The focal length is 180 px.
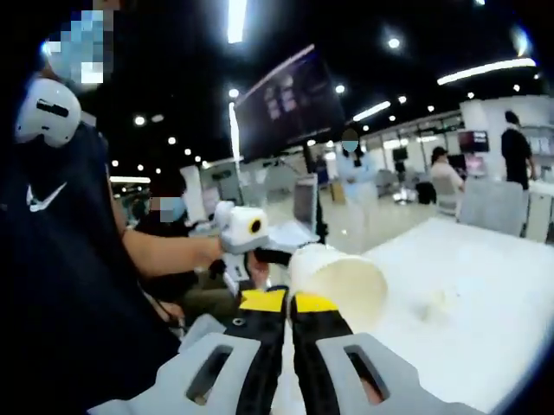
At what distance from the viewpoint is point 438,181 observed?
1.674 meters

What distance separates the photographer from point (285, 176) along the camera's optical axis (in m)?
6.444

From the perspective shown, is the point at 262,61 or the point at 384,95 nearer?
the point at 262,61

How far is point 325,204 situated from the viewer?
595.0 centimetres

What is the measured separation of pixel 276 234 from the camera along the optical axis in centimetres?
85.6

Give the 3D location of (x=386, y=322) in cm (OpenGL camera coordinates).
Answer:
(26.7, -30.0, -36.5)

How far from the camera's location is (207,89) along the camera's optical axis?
2.254 m

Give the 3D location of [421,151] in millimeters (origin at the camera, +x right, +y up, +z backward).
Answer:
(4008, 1733, -4162)

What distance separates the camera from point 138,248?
0.955 ft

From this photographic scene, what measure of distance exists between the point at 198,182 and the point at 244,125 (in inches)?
220.10

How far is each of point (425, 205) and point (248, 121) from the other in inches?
185.20

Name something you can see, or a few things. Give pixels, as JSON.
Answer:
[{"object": "white table", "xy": [485, 285]}, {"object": "white paper cup", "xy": [339, 278]}, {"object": "faint cup", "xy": [437, 303]}]

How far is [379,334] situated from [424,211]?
418.1 cm

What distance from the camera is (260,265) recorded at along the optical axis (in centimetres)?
31.9

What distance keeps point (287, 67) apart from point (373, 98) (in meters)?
4.166

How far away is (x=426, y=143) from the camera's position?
12.991 ft

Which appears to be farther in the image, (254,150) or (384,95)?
(384,95)

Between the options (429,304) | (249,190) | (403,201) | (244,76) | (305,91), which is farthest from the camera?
(249,190)
